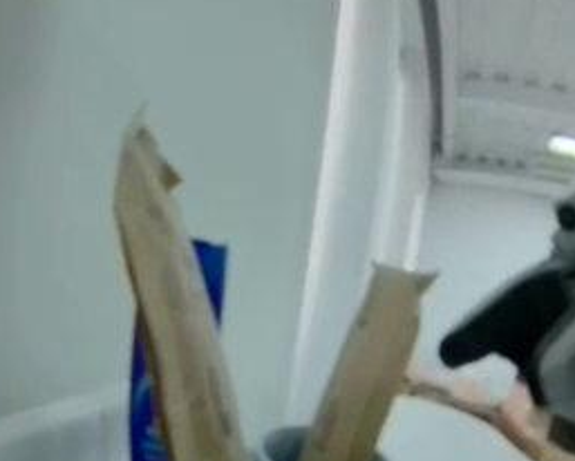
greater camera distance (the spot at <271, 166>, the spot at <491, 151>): The spot at <491, 151>.
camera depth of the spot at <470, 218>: 3.7 meters.
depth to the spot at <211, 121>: 0.6 meters.
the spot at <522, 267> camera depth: 3.4 meters.
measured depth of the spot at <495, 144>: 3.4 meters.
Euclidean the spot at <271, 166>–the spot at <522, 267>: 3.6 meters.
